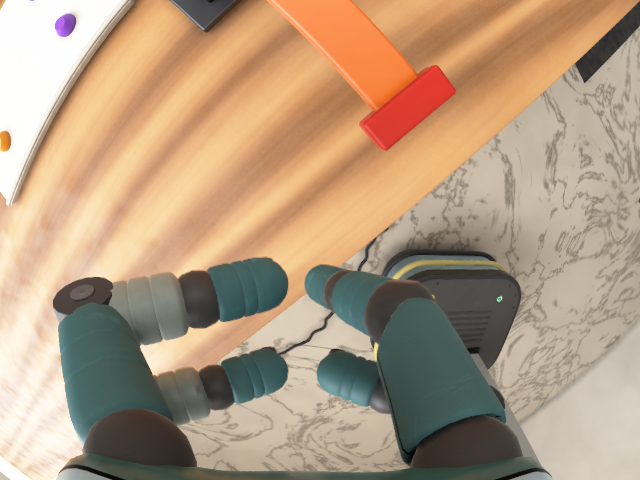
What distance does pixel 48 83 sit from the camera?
15.6 cm

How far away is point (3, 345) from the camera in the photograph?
0.260 meters

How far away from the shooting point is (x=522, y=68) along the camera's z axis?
0.570ft

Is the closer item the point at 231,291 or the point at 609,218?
the point at 231,291

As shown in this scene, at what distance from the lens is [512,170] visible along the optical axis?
0.946m

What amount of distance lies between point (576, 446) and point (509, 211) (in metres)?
1.480

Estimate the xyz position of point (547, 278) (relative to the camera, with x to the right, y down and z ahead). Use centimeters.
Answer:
(95.9, 16.2, 112.2)

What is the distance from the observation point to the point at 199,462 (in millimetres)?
1556

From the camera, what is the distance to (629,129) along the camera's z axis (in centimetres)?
87.2

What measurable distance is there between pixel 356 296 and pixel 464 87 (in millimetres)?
171

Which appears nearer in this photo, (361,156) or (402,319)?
(402,319)

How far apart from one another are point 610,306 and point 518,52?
1.852 metres

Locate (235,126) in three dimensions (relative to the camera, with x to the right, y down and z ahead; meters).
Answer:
(-0.052, -0.070, 0.188)

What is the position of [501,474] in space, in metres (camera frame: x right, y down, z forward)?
(0.023, 0.029, 0.028)

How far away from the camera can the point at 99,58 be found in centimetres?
16.1

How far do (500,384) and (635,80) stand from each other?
5.237 ft

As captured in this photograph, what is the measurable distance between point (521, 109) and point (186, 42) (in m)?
0.230

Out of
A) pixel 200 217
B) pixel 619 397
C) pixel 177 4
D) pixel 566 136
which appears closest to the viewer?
pixel 177 4

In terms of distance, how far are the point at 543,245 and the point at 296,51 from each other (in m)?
1.267

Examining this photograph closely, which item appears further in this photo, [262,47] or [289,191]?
[289,191]

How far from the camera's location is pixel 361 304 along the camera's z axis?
0.276 feet

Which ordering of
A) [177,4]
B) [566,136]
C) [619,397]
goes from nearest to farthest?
1. [177,4]
2. [566,136]
3. [619,397]

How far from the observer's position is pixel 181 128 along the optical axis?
186 mm
